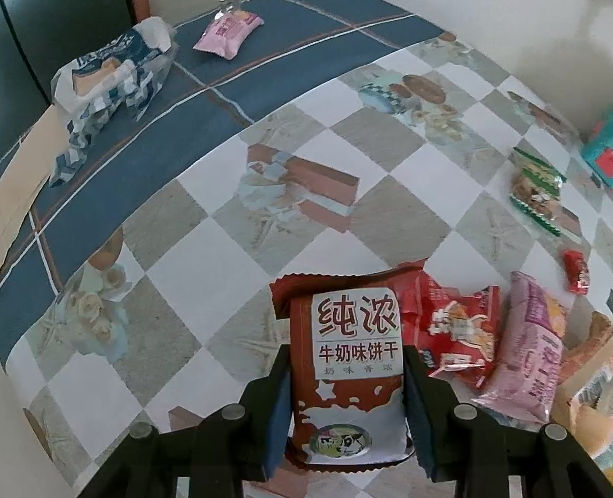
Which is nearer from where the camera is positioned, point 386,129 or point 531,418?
point 531,418

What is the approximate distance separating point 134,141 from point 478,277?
0.315 meters

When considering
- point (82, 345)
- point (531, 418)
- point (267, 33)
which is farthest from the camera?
point (267, 33)

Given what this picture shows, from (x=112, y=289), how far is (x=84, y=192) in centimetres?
10.5

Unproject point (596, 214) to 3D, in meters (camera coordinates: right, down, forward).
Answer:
(0.331, -0.049, 0.243)

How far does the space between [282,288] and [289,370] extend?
2.9cm

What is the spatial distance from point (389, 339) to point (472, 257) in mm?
150

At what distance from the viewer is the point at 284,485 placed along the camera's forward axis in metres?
0.146

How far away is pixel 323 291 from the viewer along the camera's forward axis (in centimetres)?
11.1

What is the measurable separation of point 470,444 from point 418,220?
18.6cm

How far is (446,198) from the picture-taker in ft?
0.763

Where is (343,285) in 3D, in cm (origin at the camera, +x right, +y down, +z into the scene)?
(1.3, 1.3, 11.0)

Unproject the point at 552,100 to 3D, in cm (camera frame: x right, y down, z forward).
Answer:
(34.9, -23.2, 31.5)

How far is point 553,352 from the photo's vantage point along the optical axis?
0.146 meters

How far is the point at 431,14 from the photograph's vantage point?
0.369m

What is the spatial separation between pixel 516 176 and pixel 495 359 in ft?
0.628

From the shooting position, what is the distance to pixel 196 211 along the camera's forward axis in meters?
0.218

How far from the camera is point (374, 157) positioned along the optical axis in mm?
244

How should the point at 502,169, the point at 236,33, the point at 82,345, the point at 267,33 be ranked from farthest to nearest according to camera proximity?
the point at 267,33 → the point at 236,33 → the point at 502,169 → the point at 82,345

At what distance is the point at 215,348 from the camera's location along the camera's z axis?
180mm

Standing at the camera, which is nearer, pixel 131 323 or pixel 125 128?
pixel 131 323

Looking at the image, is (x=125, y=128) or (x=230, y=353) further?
(x=125, y=128)

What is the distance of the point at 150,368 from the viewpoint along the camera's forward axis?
173mm
